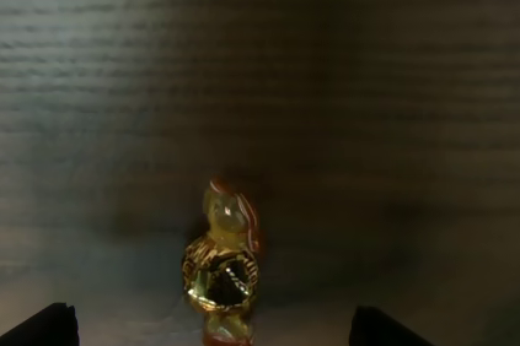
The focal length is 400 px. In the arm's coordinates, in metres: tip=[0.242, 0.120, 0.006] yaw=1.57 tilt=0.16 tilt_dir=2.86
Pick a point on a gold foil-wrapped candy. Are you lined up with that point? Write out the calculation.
Gold foil-wrapped candy: at (225, 281)
Going straight down, the gripper lands at: (219, 283)
Offset right in the picture ≈ 0.002 m
Offset up in the picture ≈ 0.001 m
Picture right, in the arm's axes = (cos(yaw), sin(yaw)) = (cos(1.57), sin(1.57)) = (0.001, 1.000)
Picture up, in the arm's axes = (-sin(yaw), cos(yaw)) = (-1.000, 0.001)
Move = offset right × picture right + offset up × picture up = 0.002 × (0.001, 1.000) + 0.001 × (-1.000, 0.001) = (-0.001, 0.002) m
Target = tip + move = (0.242, 0.120) + (-0.001, 0.002) = (0.241, 0.122) m
Length of the move = √((-0.001)² + 0.002²) = 0.002 m
Lined up (within 0.02 m)? 0.002 < 0.02, so yes
